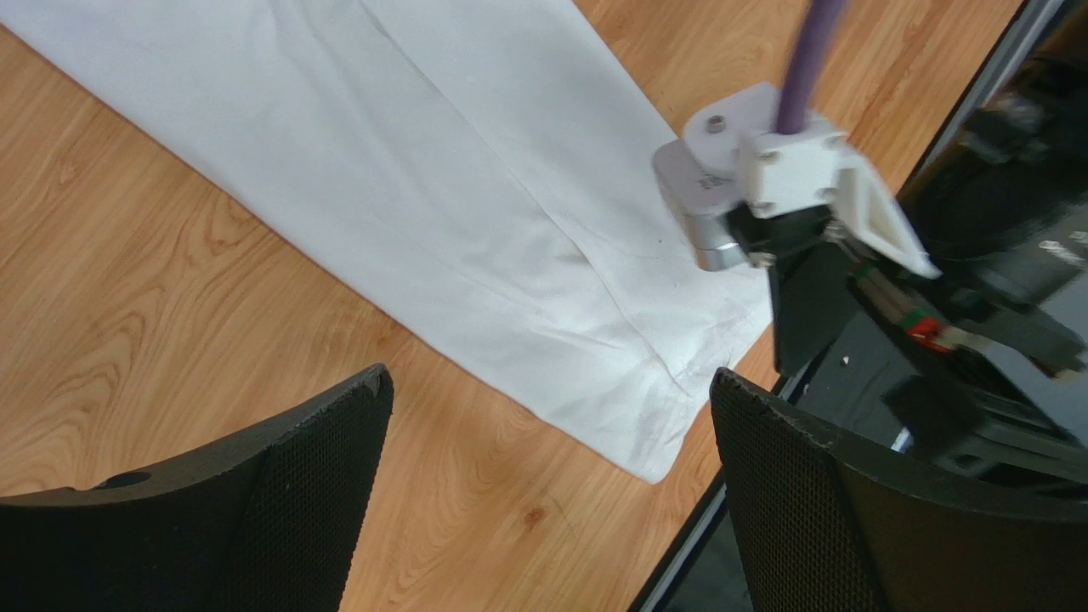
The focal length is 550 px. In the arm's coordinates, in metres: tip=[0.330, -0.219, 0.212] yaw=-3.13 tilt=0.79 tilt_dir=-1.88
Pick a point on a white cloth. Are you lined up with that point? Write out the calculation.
White cloth: at (432, 133)
Going straight down, the gripper lands at: (451, 300)
Error right in the image ≈ -0.011 m
Error up in the image ≈ 0.098 m
Image right, in the arm's axes = (cos(yaw), sin(yaw)) = (cos(-3.13), sin(-3.13)) = (-1.000, -0.012)
Image up, in the arm's axes = (-sin(yaw), cos(yaw)) = (0.012, -1.000)
Move = error right × image right + error up × image up = -0.011 × (-1.000, -0.012) + 0.098 × (0.012, -1.000) = (0.012, -0.098) m
Target = tip + move = (0.330, -0.219) + (0.012, -0.098) = (0.342, -0.317) m
Distance to move = √(0.012² + (-0.098)²) = 0.099 m
Lined up (within 0.02 m)? 0.099 ≥ 0.02, so no
